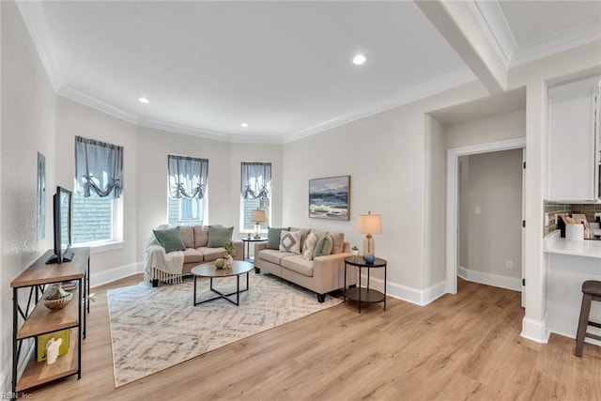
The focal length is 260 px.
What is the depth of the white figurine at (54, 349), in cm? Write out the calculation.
Endpoints: (54, 338), (47, 364)
Physical size ≈ 20.4 cm
Apparent size = √((54 − 47)² + (364 − 338)²) = 27 px
Distance = focal length × physical size / apparent size = 260 × 20.4 / 27 = 196.4 cm
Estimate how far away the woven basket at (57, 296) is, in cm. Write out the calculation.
Endpoints: (64, 287), (46, 307)
Physical size ≈ 21.3 cm
Apparent size = √((64 − 46)² + (307 − 287)²) = 27 px
Distance = focal length × physical size / apparent size = 260 × 21.3 / 27 = 205.1 cm
